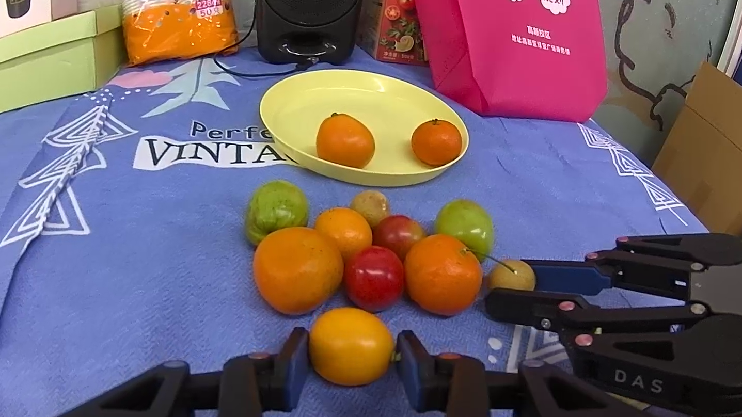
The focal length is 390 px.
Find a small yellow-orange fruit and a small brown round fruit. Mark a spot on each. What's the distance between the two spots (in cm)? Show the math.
Small yellow-orange fruit: pixel (352, 346), depth ≈ 14.1 cm
Small brown round fruit: pixel (509, 274), depth ≈ 19.6 cm
Difference in the image plane ≈ 8.7 cm
Depth difference = 19.6 − 14.1 = 5.5 cm
Distance = √(difference in the image plane² + depth difference²) = √(8.7² + 5.5²) = 10.3 cm
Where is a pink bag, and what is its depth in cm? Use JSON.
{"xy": [509, 8], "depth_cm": 38.0}
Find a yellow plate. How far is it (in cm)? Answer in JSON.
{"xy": [298, 106], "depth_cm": 34.2}
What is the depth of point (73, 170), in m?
0.233
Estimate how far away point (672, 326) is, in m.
0.115
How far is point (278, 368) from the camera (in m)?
0.108
